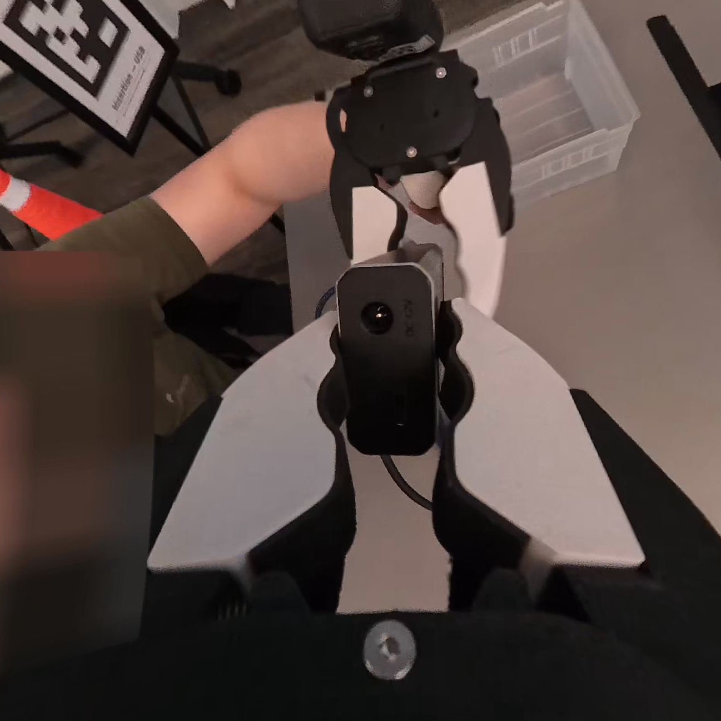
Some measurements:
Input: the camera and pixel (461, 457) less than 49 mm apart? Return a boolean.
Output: false
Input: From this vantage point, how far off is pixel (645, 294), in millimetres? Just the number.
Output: 475
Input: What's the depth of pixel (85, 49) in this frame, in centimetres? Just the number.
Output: 75.8
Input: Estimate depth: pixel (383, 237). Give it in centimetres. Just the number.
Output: 24.8
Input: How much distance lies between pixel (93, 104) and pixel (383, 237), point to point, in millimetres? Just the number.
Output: 809
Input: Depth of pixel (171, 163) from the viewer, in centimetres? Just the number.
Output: 207.3
